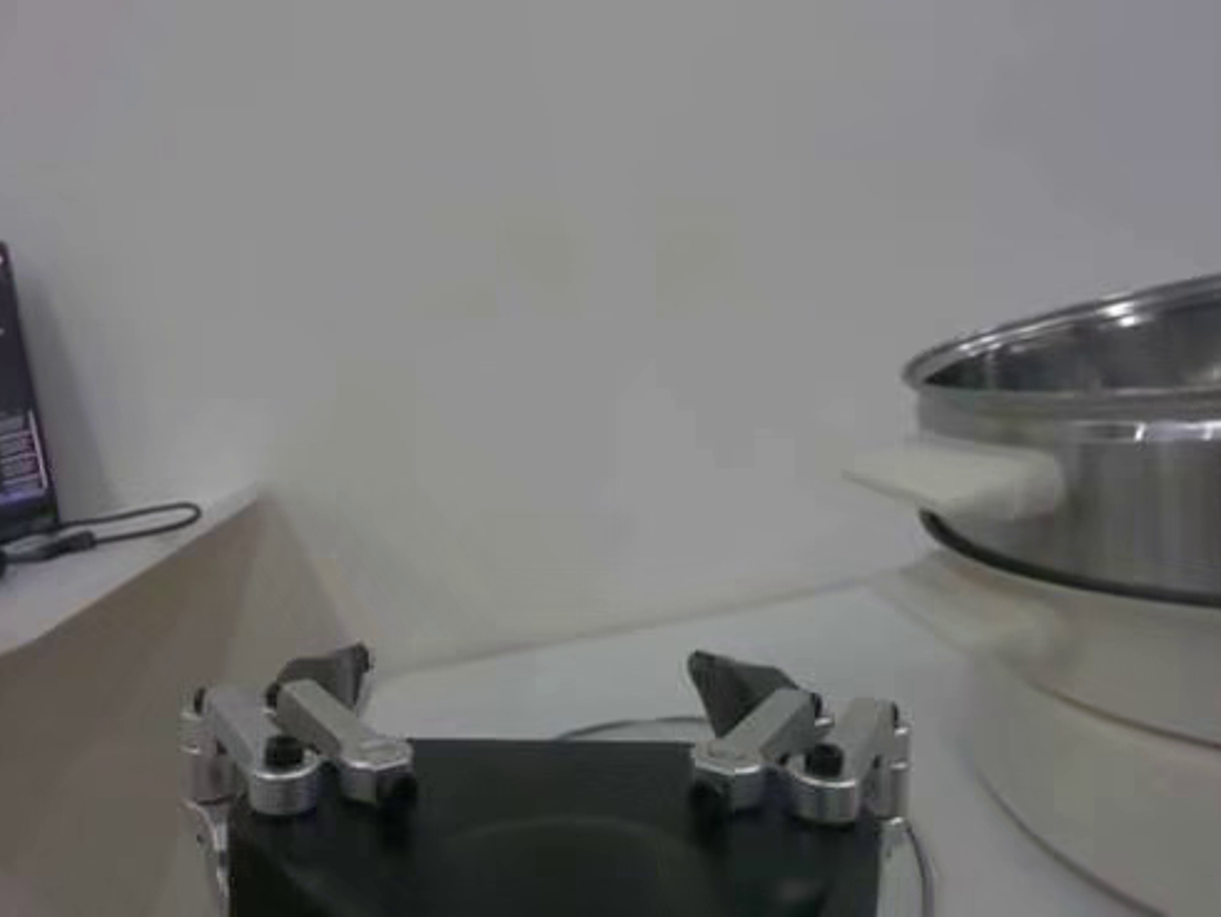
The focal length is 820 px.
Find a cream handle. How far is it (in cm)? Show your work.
Location: (963, 479)
Edge pixels: (853, 466), (1064, 493)
Size in the image = sqrt((1064 - 853)^2 + (493 - 466)^2) = 213 px
Real size: about 8.8 cm
Distance from the camera = focal length * real size / size in the image = 820 * 8.8 / 213 = 33.9 cm
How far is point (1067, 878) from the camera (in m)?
0.352
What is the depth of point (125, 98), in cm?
72.0
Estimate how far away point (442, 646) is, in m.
0.762
